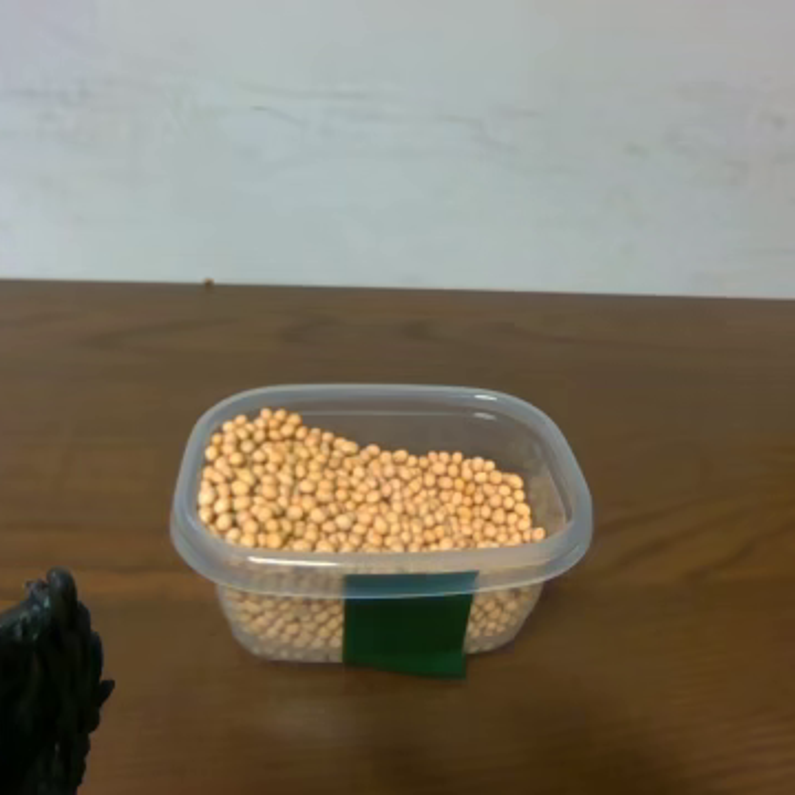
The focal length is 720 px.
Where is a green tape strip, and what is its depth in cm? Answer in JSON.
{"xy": [403, 630], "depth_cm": 26.7}
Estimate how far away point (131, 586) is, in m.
0.31
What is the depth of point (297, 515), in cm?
26.9
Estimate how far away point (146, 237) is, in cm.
56.2
